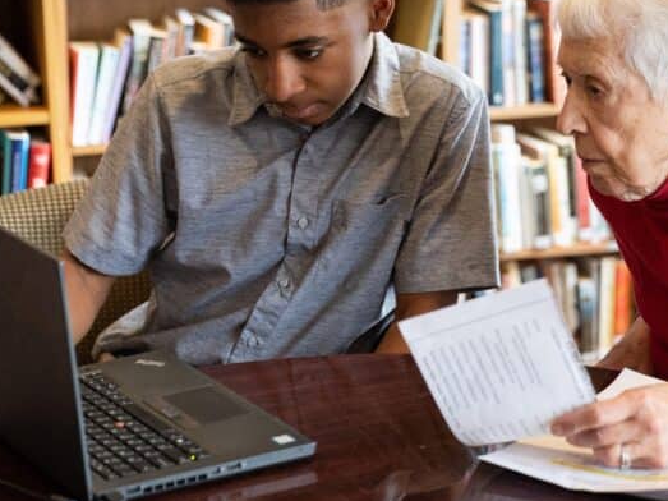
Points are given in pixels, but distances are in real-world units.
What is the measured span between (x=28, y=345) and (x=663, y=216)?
746mm

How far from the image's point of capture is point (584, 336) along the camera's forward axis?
3740 millimetres

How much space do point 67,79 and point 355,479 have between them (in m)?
1.92

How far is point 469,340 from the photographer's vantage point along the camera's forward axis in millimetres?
1487

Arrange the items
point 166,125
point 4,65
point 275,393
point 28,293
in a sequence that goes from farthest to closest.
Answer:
point 4,65, point 166,125, point 275,393, point 28,293

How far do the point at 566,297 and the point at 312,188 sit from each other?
5.69ft

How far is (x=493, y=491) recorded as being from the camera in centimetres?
150

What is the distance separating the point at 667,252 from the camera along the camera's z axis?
5.99 feet

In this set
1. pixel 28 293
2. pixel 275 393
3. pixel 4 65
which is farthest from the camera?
pixel 4 65

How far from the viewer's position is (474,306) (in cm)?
148

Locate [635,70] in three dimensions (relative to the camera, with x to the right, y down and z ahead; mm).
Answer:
(323, -192, 1721)

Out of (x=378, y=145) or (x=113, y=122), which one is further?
(x=113, y=122)

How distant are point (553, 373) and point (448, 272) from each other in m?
0.57

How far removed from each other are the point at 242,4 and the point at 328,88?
15 centimetres

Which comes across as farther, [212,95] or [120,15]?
[120,15]

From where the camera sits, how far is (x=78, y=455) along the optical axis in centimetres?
145

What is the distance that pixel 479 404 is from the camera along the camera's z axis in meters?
1.54

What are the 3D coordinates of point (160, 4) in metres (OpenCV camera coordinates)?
(-0.38, -0.54, 3.55)

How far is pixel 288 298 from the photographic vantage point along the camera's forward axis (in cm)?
208

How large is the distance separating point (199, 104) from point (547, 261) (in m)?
1.79

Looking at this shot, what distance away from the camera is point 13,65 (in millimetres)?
3302

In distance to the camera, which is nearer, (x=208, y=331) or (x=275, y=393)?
(x=275, y=393)

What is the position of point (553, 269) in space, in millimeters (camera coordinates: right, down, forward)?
(503, 43, 3701)
